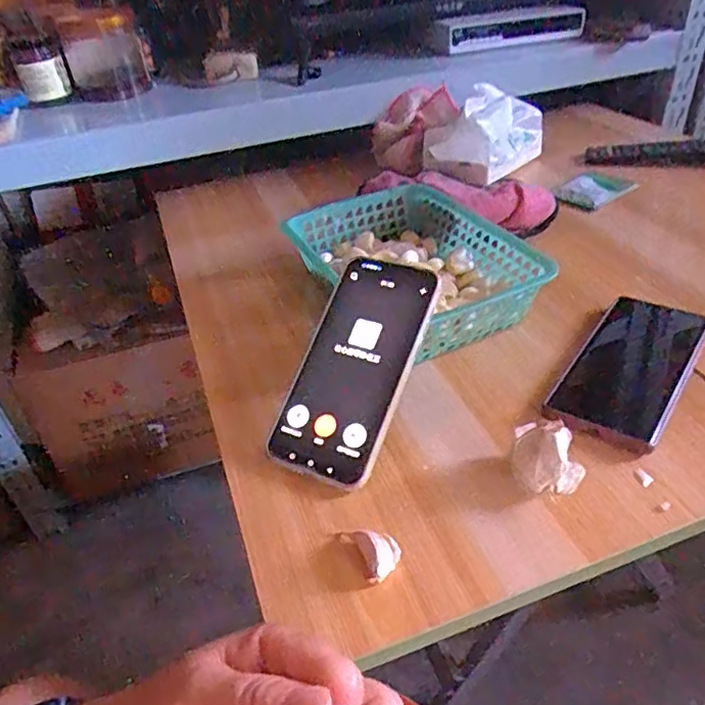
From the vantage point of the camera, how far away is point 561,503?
14.52 inches

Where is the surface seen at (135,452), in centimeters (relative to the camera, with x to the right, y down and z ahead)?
(-33.2, 15.2, 92.1)

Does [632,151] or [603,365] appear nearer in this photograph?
[603,365]

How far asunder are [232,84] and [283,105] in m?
0.101

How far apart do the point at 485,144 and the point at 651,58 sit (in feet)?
1.327

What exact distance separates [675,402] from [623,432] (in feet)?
0.161

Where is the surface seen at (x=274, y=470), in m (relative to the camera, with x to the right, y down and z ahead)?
(-0.052, 0.079, 0.401)

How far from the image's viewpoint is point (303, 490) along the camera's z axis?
1.275ft

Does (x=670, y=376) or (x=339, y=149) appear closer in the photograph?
(x=670, y=376)

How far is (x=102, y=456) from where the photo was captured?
92.5 cm

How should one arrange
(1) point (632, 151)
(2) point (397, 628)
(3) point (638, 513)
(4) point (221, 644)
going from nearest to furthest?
(4) point (221, 644), (2) point (397, 628), (3) point (638, 513), (1) point (632, 151)

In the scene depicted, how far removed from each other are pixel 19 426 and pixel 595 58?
1.003 meters

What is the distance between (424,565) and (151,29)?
0.778m

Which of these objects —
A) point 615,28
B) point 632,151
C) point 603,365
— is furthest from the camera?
point 615,28

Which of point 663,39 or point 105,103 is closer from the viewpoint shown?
point 105,103

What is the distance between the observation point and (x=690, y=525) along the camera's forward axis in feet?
1.166

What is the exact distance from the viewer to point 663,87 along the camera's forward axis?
924 millimetres

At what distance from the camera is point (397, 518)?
0.367 meters

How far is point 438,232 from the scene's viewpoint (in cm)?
60.0

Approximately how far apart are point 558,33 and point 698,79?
25.1cm

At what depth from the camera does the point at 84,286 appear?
0.967 metres

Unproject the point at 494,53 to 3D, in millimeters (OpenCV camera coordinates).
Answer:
(198, -419, 844)

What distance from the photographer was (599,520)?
1.181 ft
